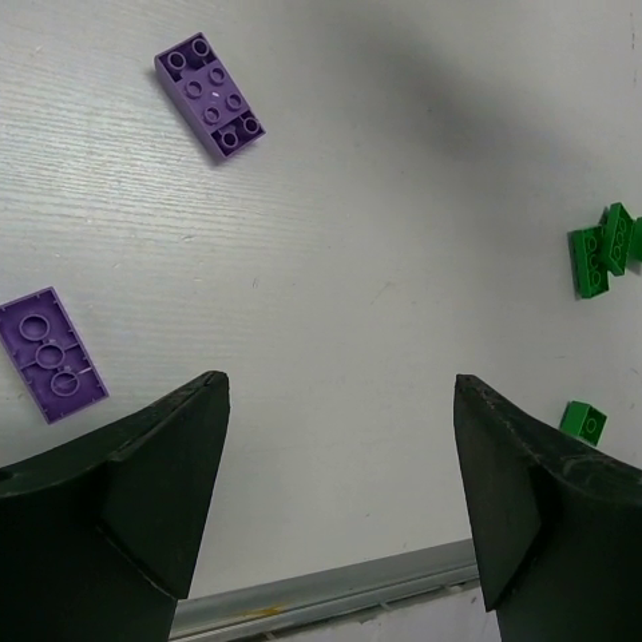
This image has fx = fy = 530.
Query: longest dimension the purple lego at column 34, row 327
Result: approx. 0.063 m
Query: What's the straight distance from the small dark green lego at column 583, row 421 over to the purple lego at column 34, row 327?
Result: approx. 0.438 m
